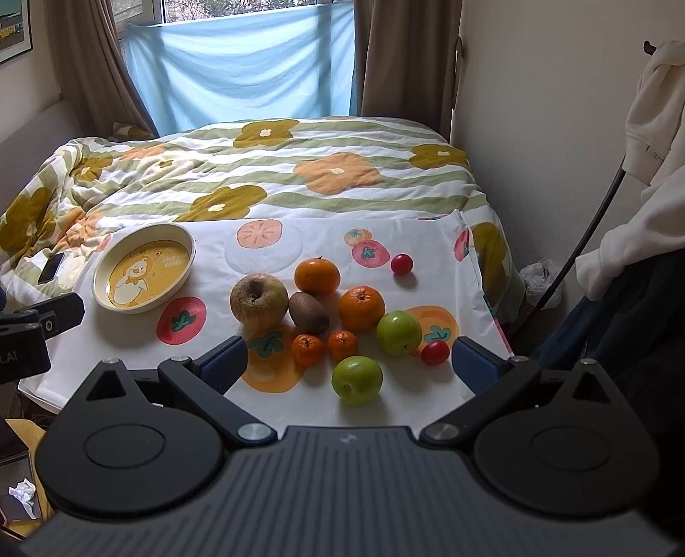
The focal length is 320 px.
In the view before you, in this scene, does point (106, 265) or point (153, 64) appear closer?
point (106, 265)

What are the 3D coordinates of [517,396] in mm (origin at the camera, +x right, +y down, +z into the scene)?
(44, 34, 68)

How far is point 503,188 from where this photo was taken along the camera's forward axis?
1095 millimetres

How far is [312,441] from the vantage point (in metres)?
0.054

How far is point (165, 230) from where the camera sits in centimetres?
50.3

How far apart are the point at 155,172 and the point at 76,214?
1.217 feet

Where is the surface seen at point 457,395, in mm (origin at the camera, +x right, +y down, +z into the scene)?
(129, 153, 333)

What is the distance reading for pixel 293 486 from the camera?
0.042 m

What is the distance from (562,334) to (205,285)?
52.9 cm

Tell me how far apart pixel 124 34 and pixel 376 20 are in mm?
1378

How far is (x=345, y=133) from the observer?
123.9 cm

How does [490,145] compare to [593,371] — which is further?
[490,145]

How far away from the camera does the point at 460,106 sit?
4.413 ft

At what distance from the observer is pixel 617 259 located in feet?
0.803

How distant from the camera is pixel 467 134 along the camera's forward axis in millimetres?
1331

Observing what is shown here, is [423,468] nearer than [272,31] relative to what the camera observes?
Yes

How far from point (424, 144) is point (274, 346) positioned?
3.616 feet
